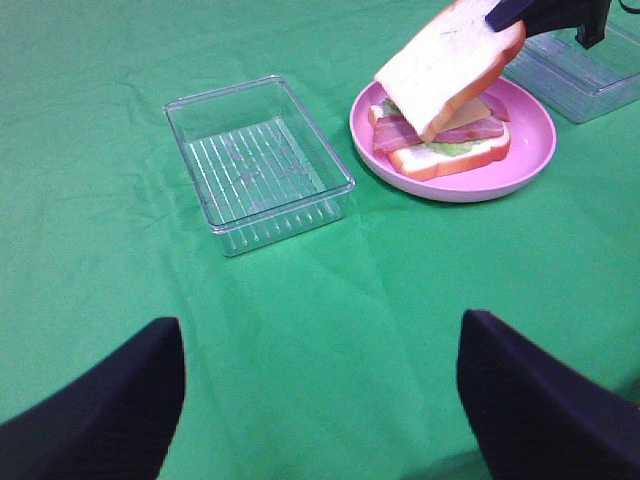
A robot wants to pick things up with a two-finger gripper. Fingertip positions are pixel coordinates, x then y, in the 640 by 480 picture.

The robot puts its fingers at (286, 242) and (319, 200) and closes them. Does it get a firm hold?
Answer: No

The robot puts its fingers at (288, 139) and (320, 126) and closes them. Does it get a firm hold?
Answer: Yes

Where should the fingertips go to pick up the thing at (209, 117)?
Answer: [[289, 140], [313, 115]]

